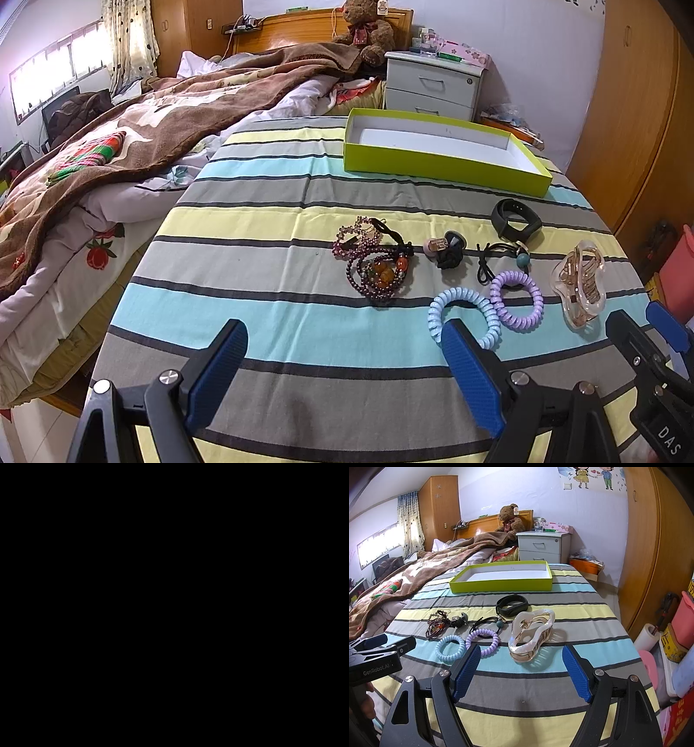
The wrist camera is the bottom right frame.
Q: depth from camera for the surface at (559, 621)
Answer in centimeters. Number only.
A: 22.6
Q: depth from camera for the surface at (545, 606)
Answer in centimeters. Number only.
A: 26.3
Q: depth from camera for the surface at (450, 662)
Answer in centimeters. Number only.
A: 16.6
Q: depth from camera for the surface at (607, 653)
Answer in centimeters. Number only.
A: 16.0
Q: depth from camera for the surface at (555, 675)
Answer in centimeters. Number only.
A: 14.8
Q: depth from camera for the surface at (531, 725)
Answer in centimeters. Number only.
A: 10.0
